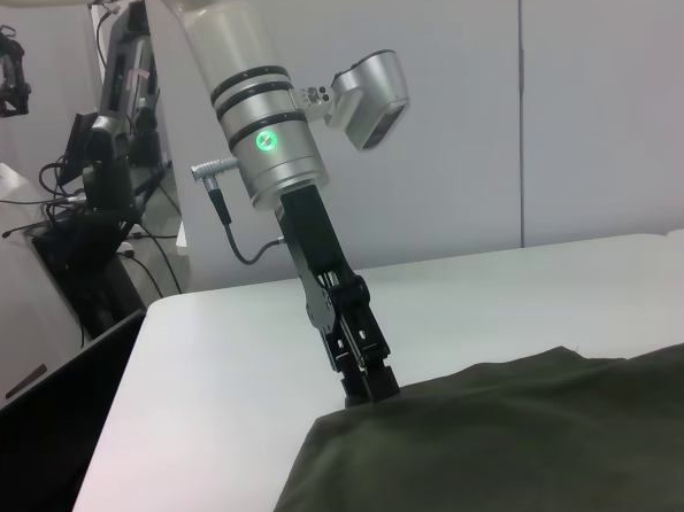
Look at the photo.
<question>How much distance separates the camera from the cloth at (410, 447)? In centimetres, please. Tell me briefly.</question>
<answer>The cloth at (410, 447) sits 43.5 centimetres from the camera.</answer>
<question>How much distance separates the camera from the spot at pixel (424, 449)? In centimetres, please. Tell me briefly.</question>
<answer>The spot at pixel (424, 449) sits 43.2 centimetres from the camera.</answer>
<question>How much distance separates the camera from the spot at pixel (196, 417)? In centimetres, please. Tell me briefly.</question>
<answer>The spot at pixel (196, 417) sits 51.2 centimetres from the camera.</answer>
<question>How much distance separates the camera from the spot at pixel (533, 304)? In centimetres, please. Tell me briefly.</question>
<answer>The spot at pixel (533, 304) sits 65.2 centimetres from the camera.</answer>
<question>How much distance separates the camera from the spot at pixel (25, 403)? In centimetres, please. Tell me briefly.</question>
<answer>The spot at pixel (25, 403) sits 57.9 centimetres from the camera.</answer>
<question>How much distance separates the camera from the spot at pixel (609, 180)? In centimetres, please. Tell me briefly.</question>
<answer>The spot at pixel (609, 180) sits 83.9 centimetres from the camera.</answer>
